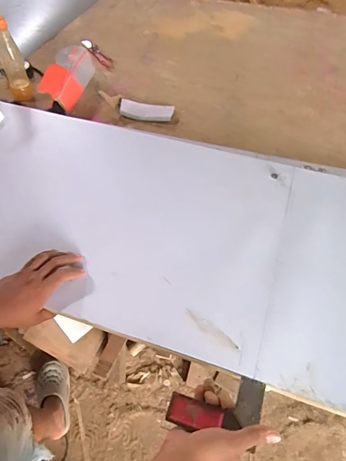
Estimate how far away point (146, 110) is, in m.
0.92
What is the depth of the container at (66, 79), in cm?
95.9
